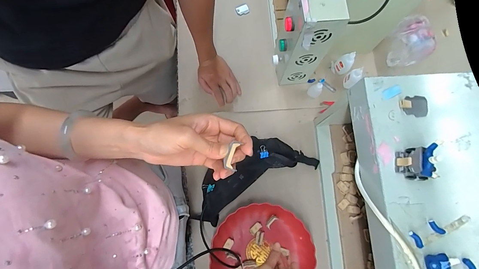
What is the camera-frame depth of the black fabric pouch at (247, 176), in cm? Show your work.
Edges: (204, 221), (314, 157)
True span parallel to the image plane ≈ 31.5 cm
Apparent span = √((314 − 204)² + (221 − 157)²) = 127 px
Focal length ≈ 240 px
Distance = focal length × true span / apparent span = 240 × 31.5 / 127 = 59.5 cm
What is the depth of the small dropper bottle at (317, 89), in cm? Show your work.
Edges: (307, 93), (324, 80)
True span parallel to the image plane ≈ 6.1 cm
Apparent span = √((324 − 307)² + (93 − 80)²) = 21 px
Distance = focal length × true span / apparent span = 240 × 6.1 / 21 = 69.7 cm
